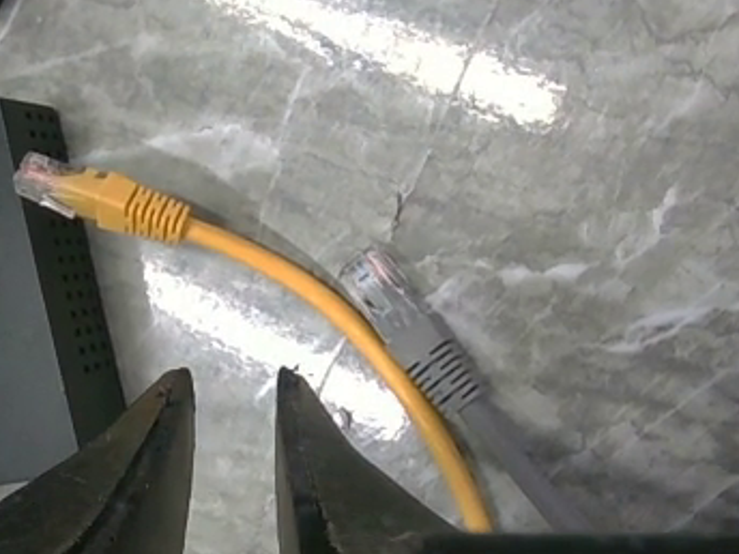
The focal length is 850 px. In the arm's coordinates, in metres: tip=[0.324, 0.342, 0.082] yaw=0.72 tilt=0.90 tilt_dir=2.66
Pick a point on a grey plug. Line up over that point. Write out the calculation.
Grey plug: at (407, 327)
Where the gripper would land: (348, 351)
Gap right in the picture ≈ 0.014 m
Gap up in the picture ≈ 0.007 m
Picture right, in the arm's axes = (cos(yaw), sin(yaw)) = (cos(0.72), sin(0.72)) = (0.752, 0.659)
Picture up, in the arm's axes = (-sin(yaw), cos(yaw)) = (-0.659, 0.752)
Move = gap right · picture right + gap up · picture up = 0.014 · (0.752, 0.659) + 0.007 · (-0.659, 0.752) = (0.006, 0.014) m
Target = tip + move = (0.324, 0.342) + (0.006, 0.014) = (0.330, 0.356) m
Length of the move = √(0.006² + 0.014²) = 0.015 m
Already lined up (within 0.02 m)? 0.015 < 0.02, so yes
